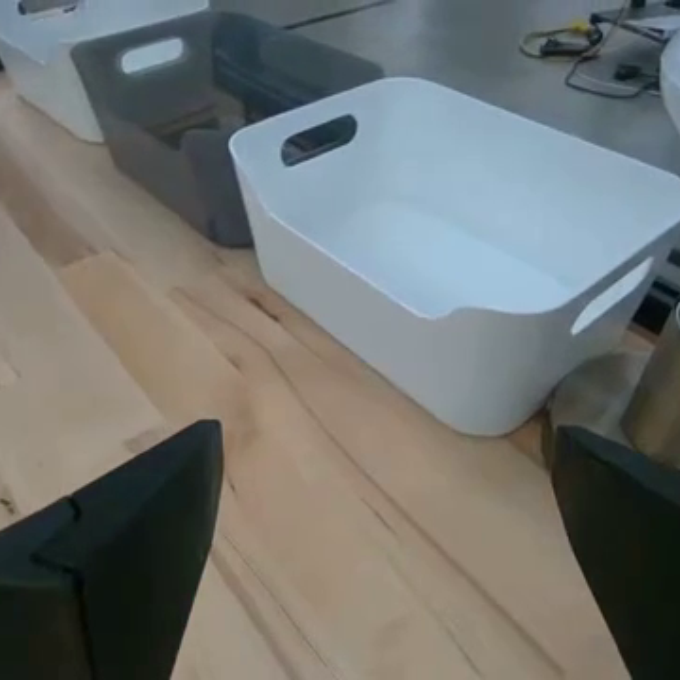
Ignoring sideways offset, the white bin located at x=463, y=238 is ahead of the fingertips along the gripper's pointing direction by 286 millimeters.
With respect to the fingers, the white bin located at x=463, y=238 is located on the right.
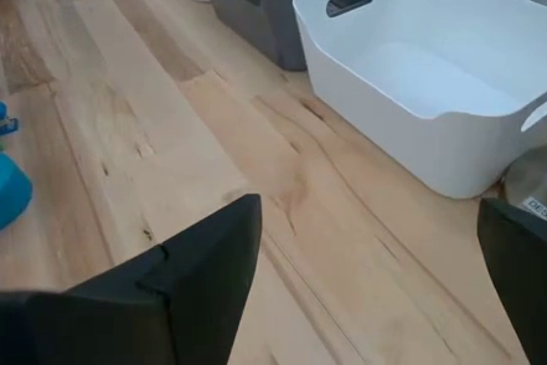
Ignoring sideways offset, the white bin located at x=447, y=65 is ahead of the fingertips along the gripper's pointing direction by 284 millimeters.
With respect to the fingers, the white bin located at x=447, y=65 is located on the right.
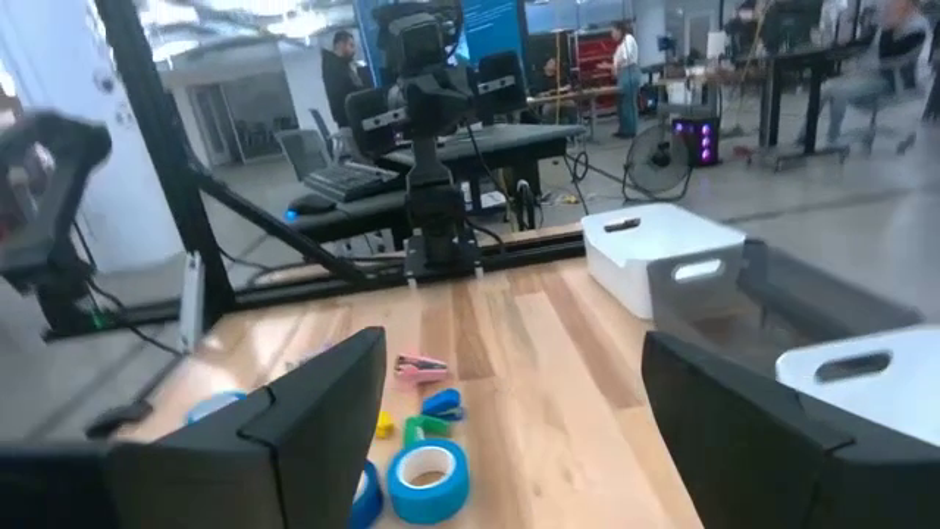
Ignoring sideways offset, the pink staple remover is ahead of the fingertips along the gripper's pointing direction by 336 millimeters.
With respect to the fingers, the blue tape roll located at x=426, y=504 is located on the left.
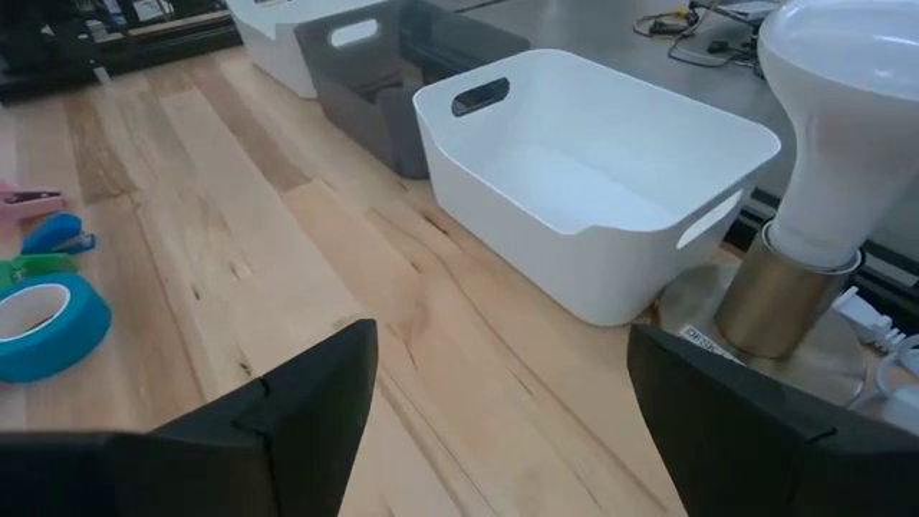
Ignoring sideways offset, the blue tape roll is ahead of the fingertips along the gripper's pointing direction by 149 millimeters.
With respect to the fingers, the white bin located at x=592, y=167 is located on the right.
